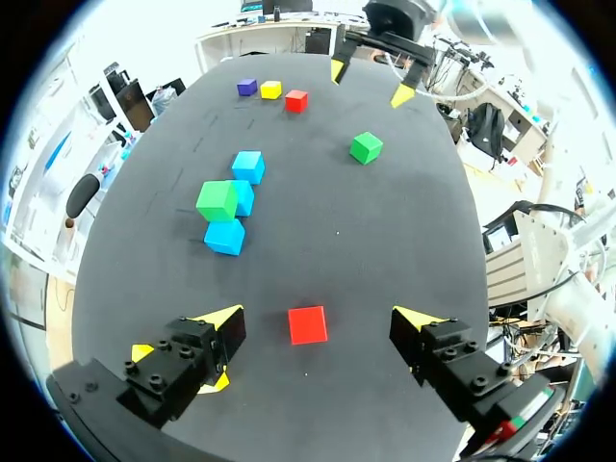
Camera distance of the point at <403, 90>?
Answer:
19.7 cm
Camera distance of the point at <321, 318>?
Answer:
15.7 cm
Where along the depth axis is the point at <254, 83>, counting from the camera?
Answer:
32.2 cm
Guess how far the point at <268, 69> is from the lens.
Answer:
40.5 cm
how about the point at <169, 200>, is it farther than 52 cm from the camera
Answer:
no
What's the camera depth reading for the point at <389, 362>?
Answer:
16.5 cm
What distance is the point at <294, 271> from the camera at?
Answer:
20.0 cm
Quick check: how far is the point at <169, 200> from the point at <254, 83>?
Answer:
29.6 cm
